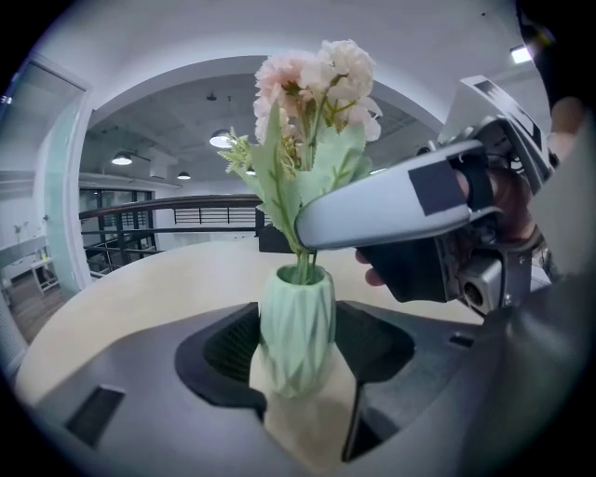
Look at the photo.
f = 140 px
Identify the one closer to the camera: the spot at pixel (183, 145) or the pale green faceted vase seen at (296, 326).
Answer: It looks like the pale green faceted vase seen at (296, 326) is nearer.
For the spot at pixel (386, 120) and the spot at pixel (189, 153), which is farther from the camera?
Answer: Looks like the spot at pixel (189, 153).
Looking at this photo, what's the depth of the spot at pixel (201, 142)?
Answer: 3.41 meters from the camera.
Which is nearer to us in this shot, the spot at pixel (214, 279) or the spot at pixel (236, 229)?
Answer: The closer one is the spot at pixel (214, 279).
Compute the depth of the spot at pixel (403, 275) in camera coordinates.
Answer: About 0.08 meters from the camera.
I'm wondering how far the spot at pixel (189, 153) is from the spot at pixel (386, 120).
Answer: approx 6.02 meters
